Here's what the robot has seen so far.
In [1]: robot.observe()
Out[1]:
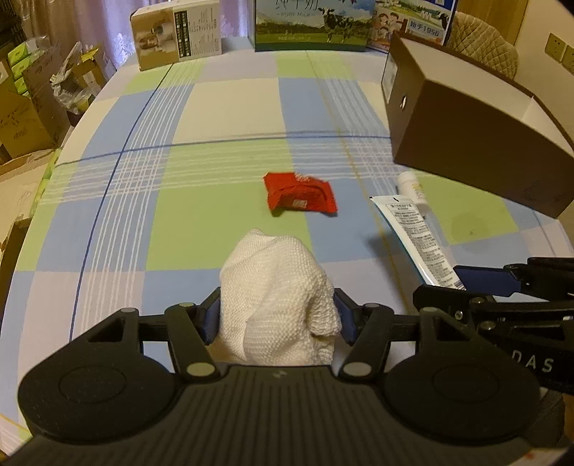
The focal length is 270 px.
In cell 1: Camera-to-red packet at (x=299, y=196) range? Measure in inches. 9.5 inches
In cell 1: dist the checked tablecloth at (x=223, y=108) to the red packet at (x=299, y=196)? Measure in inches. 8.2 inches
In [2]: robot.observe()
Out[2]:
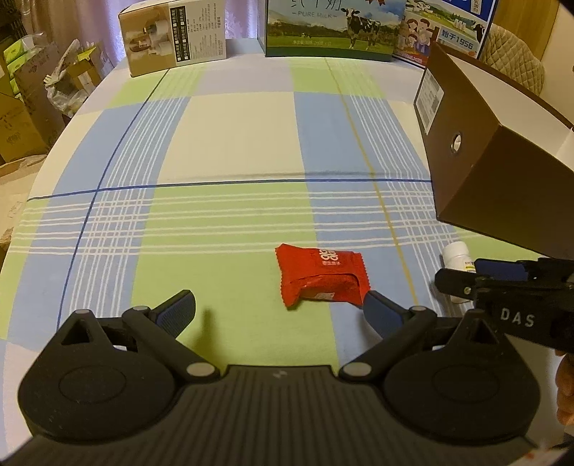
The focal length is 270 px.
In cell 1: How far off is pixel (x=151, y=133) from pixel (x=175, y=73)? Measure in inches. 8.0 inches
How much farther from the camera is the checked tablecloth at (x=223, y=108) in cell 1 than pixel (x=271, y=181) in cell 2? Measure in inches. 4.1 inches
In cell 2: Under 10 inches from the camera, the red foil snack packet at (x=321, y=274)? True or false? true
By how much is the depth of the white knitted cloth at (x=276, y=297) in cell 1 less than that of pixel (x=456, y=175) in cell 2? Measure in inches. 3.7 inches
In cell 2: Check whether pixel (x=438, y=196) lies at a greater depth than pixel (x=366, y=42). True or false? false
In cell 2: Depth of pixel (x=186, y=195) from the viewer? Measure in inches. 9.2 inches
